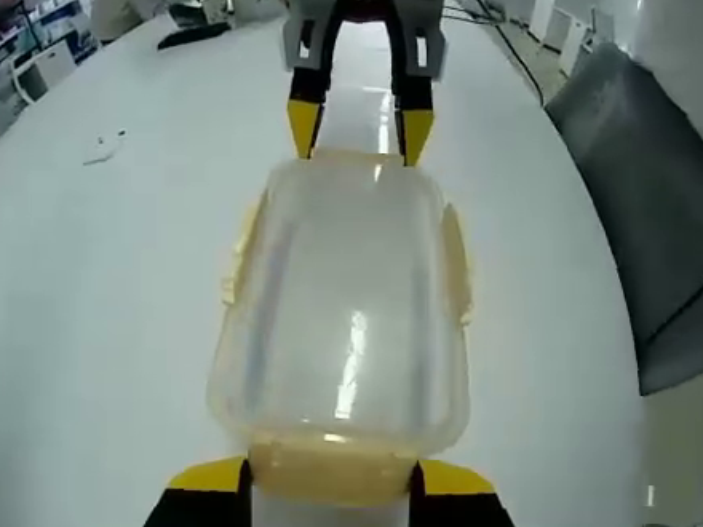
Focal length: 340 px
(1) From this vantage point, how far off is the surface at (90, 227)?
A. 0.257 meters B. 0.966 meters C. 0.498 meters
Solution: A.
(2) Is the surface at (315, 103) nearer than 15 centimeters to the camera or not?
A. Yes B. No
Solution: B.
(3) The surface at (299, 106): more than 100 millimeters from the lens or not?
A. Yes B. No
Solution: A.
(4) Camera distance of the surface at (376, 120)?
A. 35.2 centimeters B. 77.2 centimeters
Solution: A.
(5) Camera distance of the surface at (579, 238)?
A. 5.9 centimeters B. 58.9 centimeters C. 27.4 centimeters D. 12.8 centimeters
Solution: C.
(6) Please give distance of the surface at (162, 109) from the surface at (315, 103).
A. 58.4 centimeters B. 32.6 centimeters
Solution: B.
